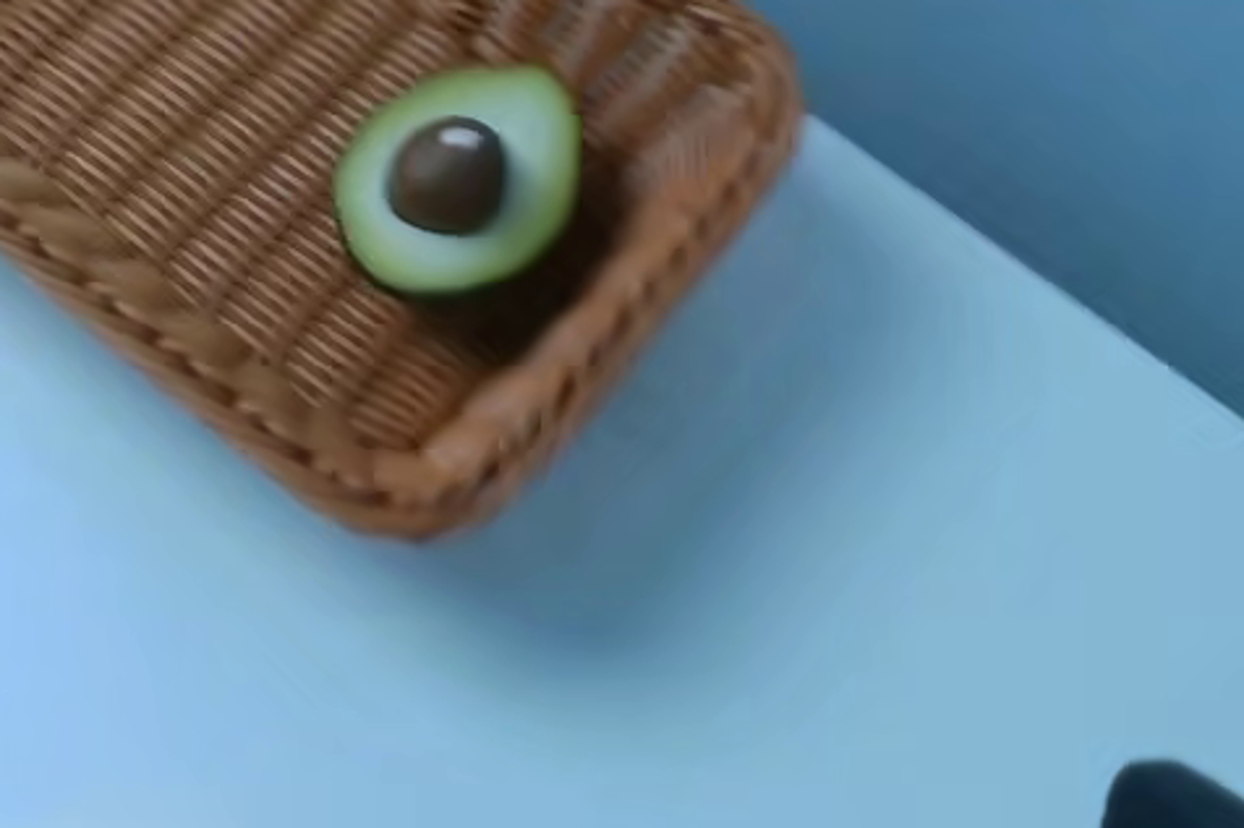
What's the range from the camera to the avocado at (458,173)?
1) 8 inches
2) 18 inches
Answer: 2) 18 inches
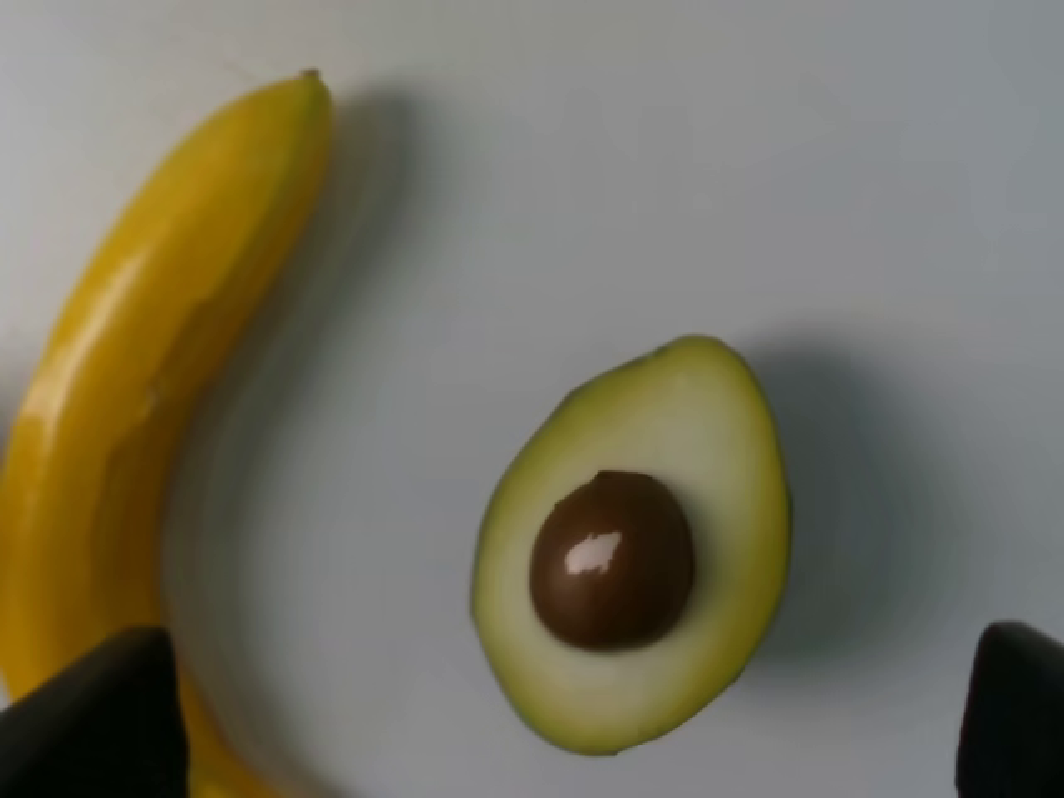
What's the range from the camera to the avocado at (634,547)?
1) 8 inches
2) 15 inches
3) 11 inches
Answer: 1) 8 inches
